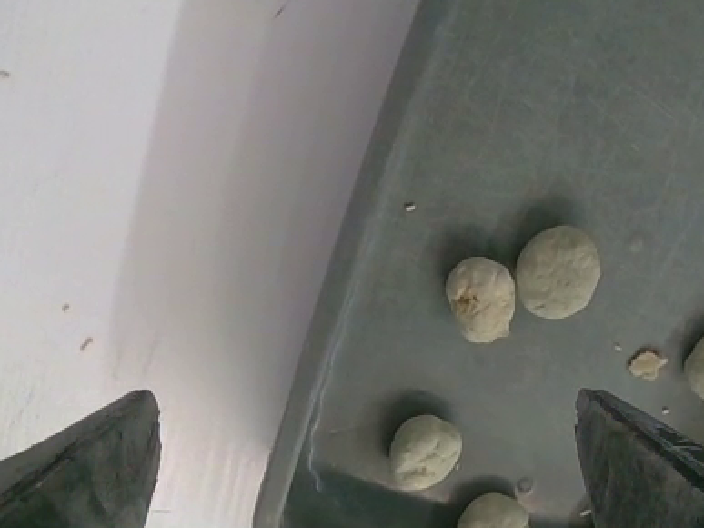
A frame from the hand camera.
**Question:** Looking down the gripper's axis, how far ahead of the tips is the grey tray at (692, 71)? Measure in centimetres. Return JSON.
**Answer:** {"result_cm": 16.5}

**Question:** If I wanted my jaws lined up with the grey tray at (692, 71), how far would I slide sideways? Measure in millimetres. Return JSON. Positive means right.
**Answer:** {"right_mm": 125}

